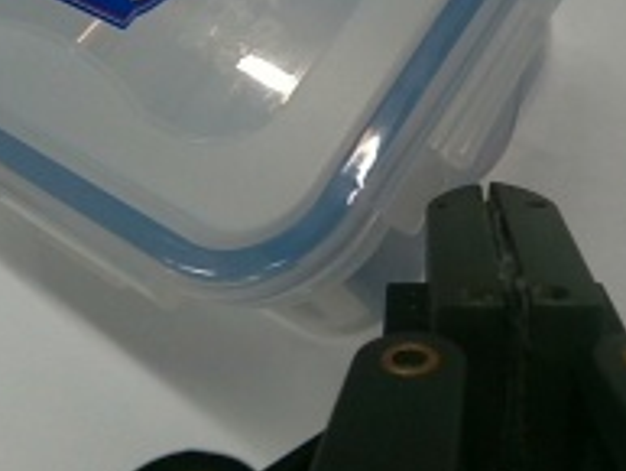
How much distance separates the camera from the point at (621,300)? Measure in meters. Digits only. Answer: 0.121
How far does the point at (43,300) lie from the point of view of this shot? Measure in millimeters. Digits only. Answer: 167
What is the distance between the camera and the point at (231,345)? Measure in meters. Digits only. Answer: 0.147
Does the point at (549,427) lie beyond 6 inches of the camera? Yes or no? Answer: no
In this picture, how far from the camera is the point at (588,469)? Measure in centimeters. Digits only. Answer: 6.9
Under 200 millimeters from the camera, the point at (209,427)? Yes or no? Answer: yes
